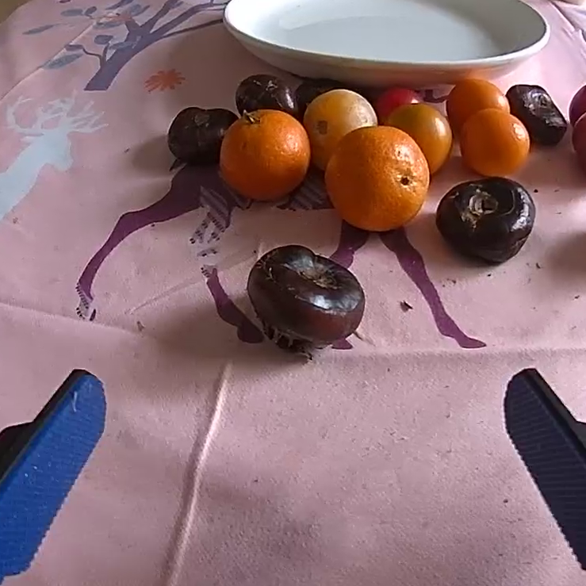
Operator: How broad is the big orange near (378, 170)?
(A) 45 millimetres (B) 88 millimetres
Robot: (A)
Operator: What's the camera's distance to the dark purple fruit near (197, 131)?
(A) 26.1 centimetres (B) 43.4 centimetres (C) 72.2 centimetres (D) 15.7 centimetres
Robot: (A)
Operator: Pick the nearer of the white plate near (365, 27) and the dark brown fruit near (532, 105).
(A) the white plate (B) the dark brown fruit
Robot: (B)
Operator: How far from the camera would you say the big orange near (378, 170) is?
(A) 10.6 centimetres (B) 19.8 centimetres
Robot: (B)
